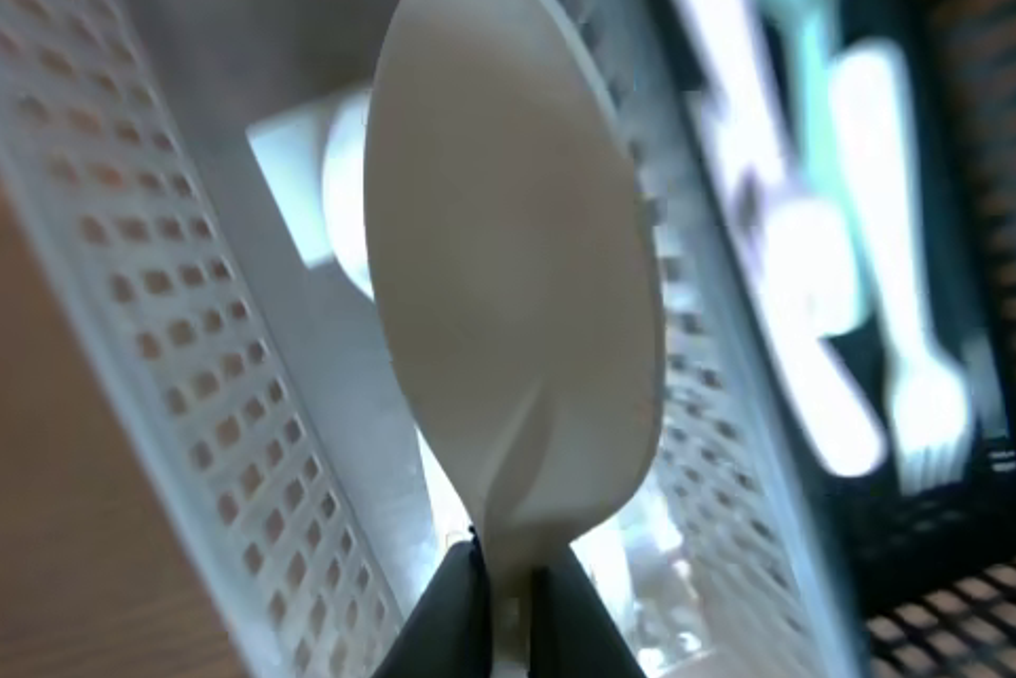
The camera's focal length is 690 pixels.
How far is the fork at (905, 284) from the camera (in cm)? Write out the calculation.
Physical size ≈ 15.8 cm
Edges: (859, 42), (943, 484)
Size in the image = √((943 - 859)² + (484 - 42)²) = 450 px
Distance from the camera = focal length × physical size / size in the image = 690 × 15.8 / 450 = 24.2 cm
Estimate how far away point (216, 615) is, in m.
0.238
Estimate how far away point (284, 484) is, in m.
0.189
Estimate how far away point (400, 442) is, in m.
0.233
